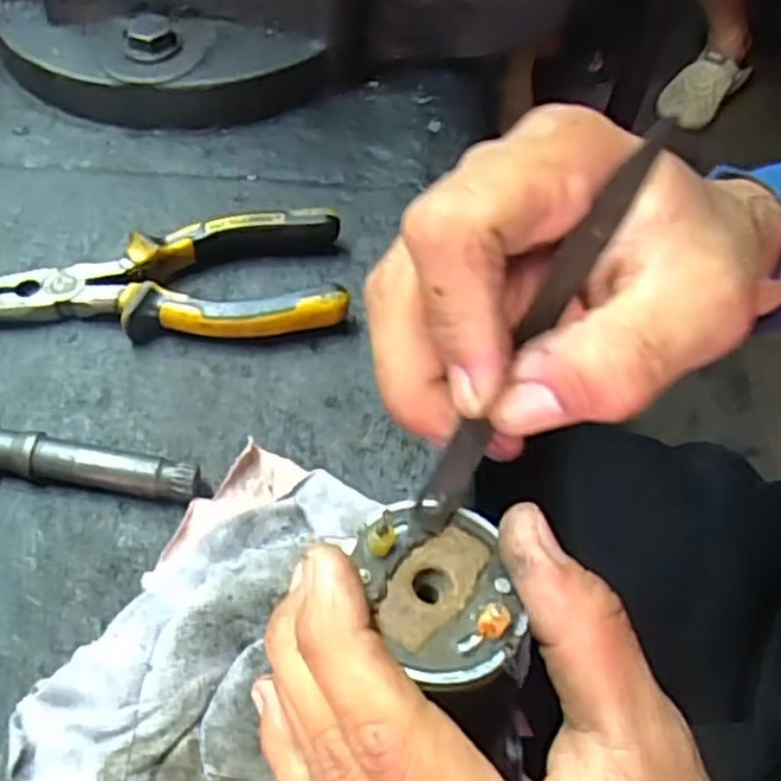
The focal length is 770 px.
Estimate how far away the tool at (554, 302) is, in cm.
20.3
